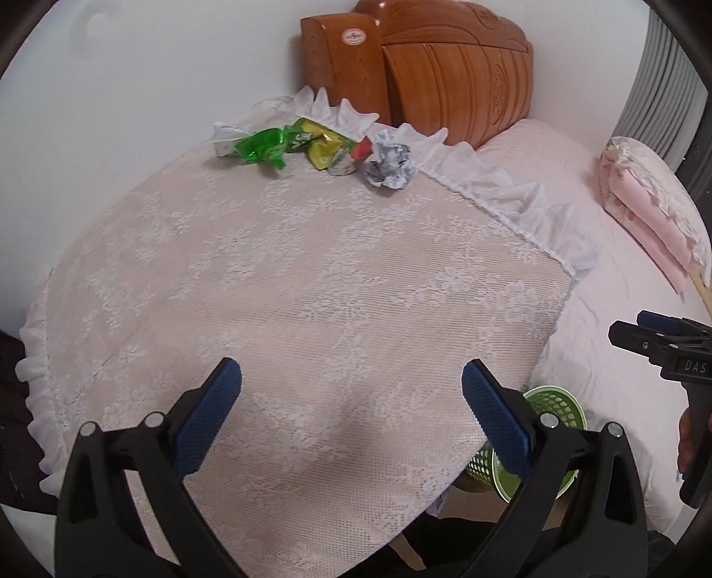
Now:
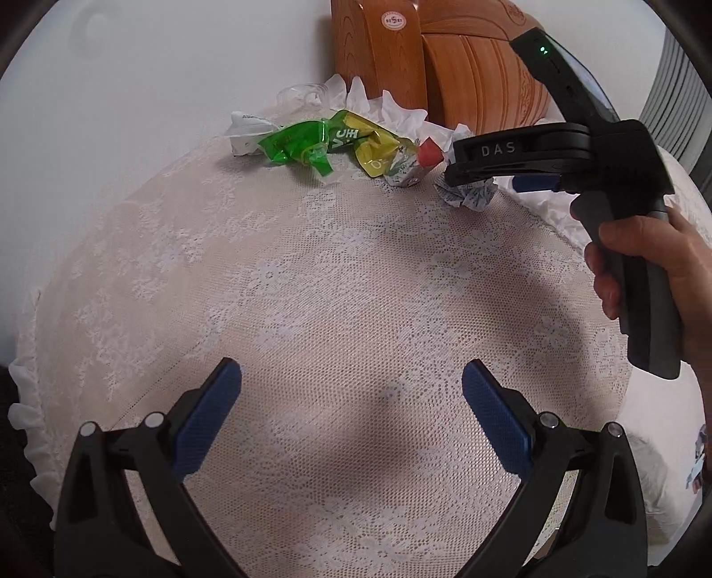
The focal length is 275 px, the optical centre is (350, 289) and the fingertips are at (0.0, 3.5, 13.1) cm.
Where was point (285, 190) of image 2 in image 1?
[253, 182]
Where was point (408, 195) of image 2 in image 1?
[344, 181]
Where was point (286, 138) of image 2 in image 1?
[255, 141]
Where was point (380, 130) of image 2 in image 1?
[330, 132]
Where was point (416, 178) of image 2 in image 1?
[351, 168]
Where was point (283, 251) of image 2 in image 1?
[246, 224]
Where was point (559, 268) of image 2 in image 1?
[471, 231]
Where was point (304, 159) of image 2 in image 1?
[267, 158]
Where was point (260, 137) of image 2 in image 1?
[236, 142]
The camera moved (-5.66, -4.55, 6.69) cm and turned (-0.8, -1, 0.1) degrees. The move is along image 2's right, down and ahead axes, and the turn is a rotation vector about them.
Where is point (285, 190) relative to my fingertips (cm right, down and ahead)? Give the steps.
Same point in image 1: (253, 182)
Lens distortion: too large to triangulate
Estimated depth ≈ 25.7 cm
Right of the camera ≈ -6.5 cm
Down from the camera ≈ -9.9 cm
Offset = (right, down, depth) - fingertips = (-6.5, -9.9, 25.7) - (0.0, 3.5, 13.1) = (-6.5, -13.4, 12.6) cm
Between the fingers? no
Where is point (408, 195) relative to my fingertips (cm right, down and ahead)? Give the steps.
Same point in image 1: (344, 181)
Lens distortion: too large to triangulate
Estimated depth ≈ 24.3 cm
Right of the camera ≈ 5.4 cm
Down from the camera ≈ -8.8 cm
Offset = (right, down, depth) - fingertips = (5.4, -8.8, 24.3) - (0.0, 3.5, 13.1) = (5.4, -12.3, 11.2) cm
Between the fingers? no
